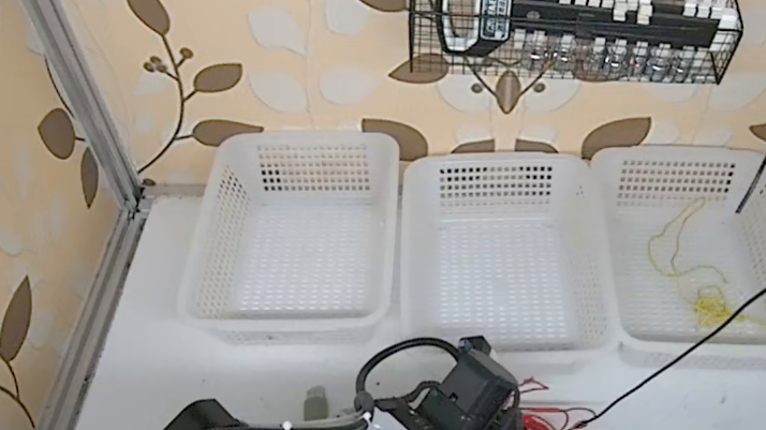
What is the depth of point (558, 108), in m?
1.144
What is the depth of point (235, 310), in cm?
107.9
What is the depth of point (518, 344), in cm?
104.7
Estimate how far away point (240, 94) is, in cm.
112.4
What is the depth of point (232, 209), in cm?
113.1
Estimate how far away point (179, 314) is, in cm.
96.1
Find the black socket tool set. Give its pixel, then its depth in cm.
(481, 9), 85.6 cm
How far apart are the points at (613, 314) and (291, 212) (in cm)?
52.7
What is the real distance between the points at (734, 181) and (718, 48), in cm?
32.5
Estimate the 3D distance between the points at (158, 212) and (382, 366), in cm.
54.6
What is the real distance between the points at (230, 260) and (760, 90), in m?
0.785
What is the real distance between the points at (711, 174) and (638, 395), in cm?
49.9
